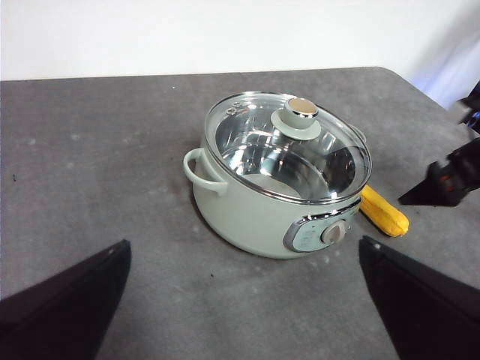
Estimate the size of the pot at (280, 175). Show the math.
Physical span ≈ 21.8 cm
Opposite edges: (203, 136), (352, 215)
Apparent span = √((352 - 203)² + (215 - 136)²) = 169 px
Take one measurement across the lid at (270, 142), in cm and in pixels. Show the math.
Physical span ≈ 23.8 cm
Opposite edges: (205, 125), (370, 170)
Apparent span = √((370 - 205)² + (170 - 125)²) = 171 px
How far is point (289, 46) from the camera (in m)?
0.906
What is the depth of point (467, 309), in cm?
6.7
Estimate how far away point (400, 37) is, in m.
1.064
